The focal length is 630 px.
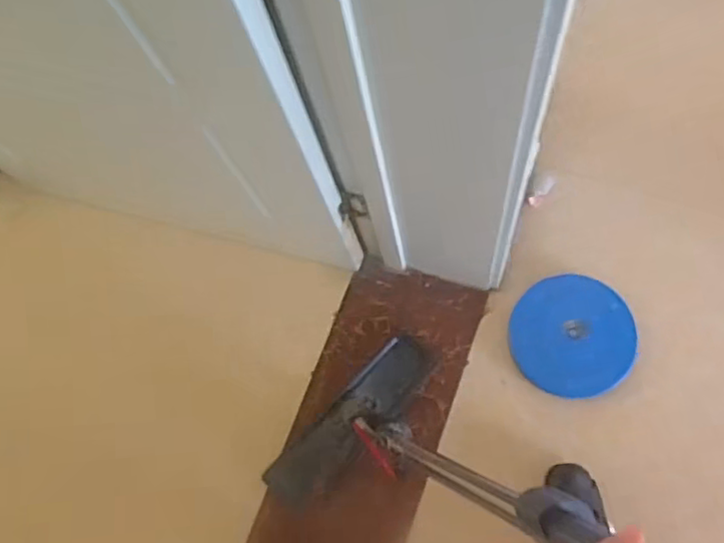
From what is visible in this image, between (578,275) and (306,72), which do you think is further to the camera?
(578,275)

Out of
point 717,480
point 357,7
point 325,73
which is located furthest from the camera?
point 717,480

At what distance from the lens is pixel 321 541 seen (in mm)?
1283

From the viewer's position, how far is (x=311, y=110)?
843mm

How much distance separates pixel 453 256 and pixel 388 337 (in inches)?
8.89

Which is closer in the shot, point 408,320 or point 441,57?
point 441,57

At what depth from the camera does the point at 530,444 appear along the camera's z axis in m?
1.224

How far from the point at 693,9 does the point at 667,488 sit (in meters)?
1.201

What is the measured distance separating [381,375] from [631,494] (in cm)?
54.6

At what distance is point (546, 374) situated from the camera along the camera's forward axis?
1.301m

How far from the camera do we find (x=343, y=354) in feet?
4.461

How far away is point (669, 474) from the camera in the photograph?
1212 millimetres

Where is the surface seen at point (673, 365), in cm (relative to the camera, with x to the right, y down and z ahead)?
(63.7, 19.2, 126.1)

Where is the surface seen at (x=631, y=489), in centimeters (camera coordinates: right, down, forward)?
(52.8, 42.7, 121.3)

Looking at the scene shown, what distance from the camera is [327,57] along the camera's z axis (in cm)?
67.9

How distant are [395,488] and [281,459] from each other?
24.2 centimetres

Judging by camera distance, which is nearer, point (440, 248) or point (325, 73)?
point (325, 73)

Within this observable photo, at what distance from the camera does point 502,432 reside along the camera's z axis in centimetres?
124.1

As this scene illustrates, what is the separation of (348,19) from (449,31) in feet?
2.195

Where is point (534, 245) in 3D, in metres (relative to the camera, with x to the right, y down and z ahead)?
(0.381, -0.056, 1.377)

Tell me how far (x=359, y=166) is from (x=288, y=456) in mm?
674

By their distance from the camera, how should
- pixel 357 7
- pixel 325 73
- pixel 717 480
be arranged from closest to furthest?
pixel 357 7 < pixel 325 73 < pixel 717 480

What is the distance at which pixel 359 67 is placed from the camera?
688 mm
